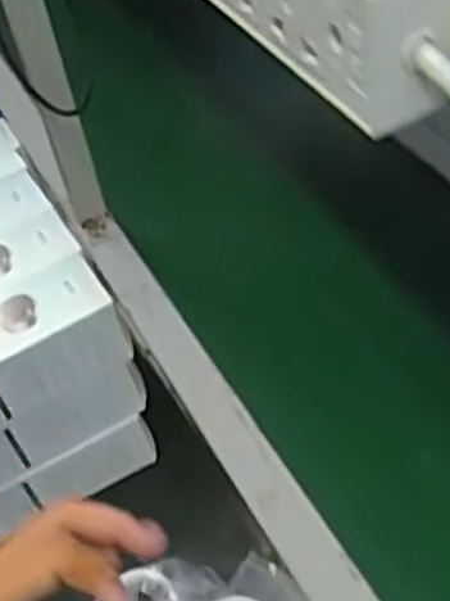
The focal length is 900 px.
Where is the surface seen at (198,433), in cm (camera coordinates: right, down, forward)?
(-2.2, 10.8, 74.0)

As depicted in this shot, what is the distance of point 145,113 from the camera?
4.045 ft

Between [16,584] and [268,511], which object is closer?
[16,584]

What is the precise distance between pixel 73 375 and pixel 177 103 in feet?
1.97

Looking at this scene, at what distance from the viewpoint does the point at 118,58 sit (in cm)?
128.0

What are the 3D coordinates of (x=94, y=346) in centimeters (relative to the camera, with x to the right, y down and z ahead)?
(-8.9, 3.1, 62.5)

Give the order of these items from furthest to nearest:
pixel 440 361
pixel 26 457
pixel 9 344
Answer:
pixel 440 361
pixel 26 457
pixel 9 344

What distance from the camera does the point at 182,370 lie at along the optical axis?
77.1 centimetres

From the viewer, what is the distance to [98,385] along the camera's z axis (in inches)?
25.84

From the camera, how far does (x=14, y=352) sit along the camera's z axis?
59.4 centimetres

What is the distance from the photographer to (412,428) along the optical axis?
2.542ft

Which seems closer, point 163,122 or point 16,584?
point 16,584

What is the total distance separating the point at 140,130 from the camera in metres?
1.25

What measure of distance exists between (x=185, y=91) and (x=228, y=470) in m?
0.57

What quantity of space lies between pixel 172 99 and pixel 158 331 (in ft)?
1.46

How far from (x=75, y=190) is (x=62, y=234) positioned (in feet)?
0.94

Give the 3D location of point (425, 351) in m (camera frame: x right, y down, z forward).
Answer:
(0.176, 0.045, 0.789)

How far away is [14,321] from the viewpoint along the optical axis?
61.8cm

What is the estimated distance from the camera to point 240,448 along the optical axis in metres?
0.71

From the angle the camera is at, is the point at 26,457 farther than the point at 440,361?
No

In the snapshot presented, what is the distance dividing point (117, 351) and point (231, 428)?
132mm

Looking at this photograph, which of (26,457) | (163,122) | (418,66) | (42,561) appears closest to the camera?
(418,66)
